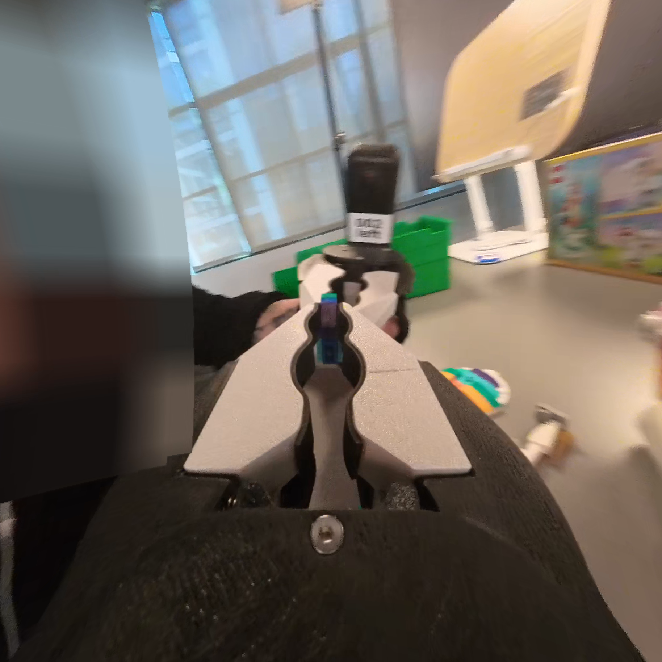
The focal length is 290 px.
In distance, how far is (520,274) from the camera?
437mm

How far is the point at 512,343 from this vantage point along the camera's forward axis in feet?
0.94

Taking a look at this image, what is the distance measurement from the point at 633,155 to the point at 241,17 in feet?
10.53

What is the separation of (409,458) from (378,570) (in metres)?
0.03

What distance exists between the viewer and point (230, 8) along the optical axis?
7.518ft

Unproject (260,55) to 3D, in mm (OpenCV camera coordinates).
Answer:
(-574, -2245, 2395)

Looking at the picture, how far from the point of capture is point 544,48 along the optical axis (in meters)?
0.42

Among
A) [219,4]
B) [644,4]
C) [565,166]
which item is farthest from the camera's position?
[219,4]

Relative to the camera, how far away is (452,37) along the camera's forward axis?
46.81 inches

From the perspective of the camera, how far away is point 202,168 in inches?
108.95

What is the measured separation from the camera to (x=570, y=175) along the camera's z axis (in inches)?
14.46

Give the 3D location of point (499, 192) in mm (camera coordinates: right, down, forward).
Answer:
(1506, -1228, 2613)

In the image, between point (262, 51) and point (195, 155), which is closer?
point (262, 51)

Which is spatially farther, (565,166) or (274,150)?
(274,150)

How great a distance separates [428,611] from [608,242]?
45.6 cm

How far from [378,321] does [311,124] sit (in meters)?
2.99

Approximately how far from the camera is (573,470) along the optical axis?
161 mm
